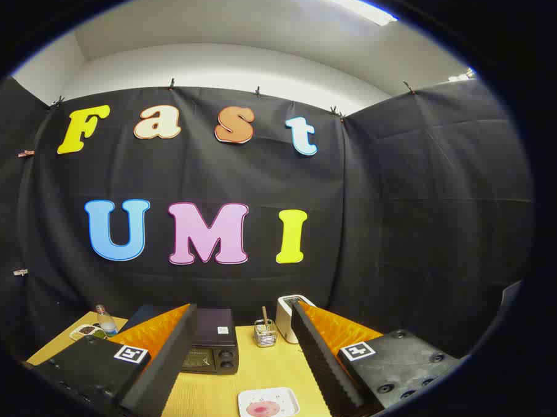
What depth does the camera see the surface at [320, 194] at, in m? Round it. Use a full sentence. Seen from the camera, the surface at [320, 194] lies at a depth of 1.02 m.
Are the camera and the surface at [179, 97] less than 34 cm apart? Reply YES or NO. NO.
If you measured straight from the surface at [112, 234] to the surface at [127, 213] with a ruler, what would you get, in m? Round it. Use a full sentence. A straight line from the surface at [112, 234] to the surface at [127, 213] would be 0.13 m long.
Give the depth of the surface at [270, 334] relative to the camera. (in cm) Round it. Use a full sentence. From where the picture was taken, the surface at [270, 334] is about 63 cm away.
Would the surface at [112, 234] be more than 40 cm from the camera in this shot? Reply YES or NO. YES.
